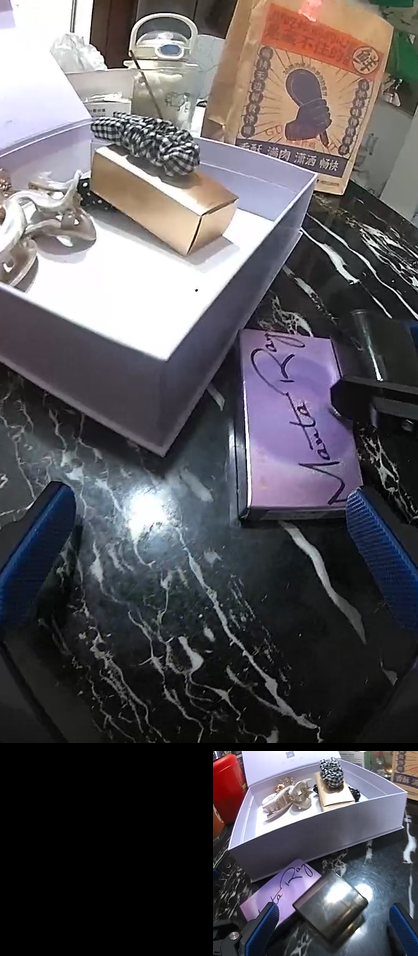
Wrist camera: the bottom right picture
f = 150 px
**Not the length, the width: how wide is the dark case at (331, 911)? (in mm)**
It's about 41 mm across.

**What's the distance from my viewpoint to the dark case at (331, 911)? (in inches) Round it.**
Its depth is about 4 in.

